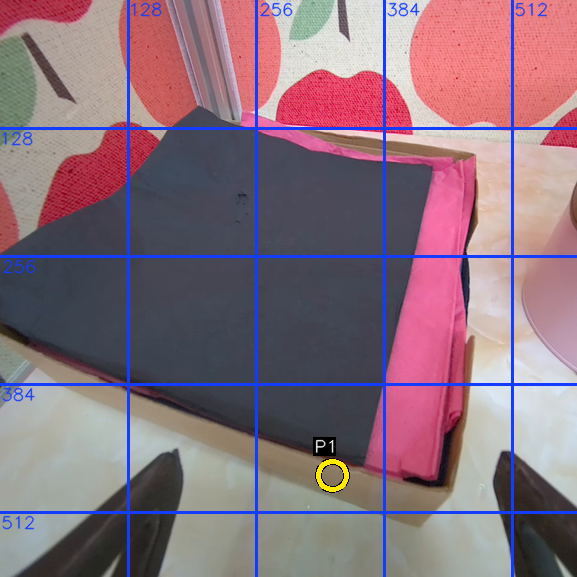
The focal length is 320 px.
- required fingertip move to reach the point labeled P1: 0.0 cm to the left, 2.2 cm down, 1.3 cm forward
